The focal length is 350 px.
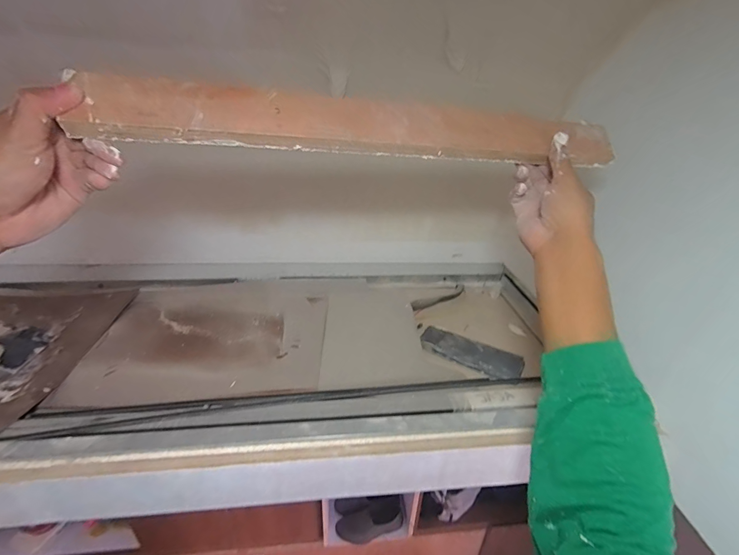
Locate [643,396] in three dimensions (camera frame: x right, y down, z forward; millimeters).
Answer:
(230, 100, 291)

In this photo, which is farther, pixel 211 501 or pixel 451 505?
pixel 451 505

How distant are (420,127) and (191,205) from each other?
1.774 feet

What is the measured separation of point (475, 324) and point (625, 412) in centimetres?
47.4

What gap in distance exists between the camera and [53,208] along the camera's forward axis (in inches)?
11.78

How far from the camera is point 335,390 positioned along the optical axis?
54.5 centimetres

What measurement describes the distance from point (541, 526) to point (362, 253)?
64.1 centimetres

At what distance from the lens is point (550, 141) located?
391 mm

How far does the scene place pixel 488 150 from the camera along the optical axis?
376 millimetres

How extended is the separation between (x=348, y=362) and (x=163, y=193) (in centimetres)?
47.4

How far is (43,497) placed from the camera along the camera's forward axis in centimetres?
38.1

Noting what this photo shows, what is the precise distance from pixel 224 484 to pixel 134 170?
531mm

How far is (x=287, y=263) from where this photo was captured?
0.84 meters

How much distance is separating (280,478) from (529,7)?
738 millimetres

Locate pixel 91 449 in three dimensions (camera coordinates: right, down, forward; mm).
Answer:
(-317, 196, 402)

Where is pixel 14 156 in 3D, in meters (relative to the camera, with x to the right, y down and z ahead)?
(-0.253, -0.086, 0.256)

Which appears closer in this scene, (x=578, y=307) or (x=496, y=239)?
(x=578, y=307)

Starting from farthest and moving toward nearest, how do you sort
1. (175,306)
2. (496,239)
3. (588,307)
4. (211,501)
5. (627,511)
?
(496,239) > (175,306) > (211,501) > (588,307) > (627,511)

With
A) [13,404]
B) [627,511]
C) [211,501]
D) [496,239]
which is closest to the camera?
[627,511]

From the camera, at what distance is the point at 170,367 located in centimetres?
57.3

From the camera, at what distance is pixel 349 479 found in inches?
16.72

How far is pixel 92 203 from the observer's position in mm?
645
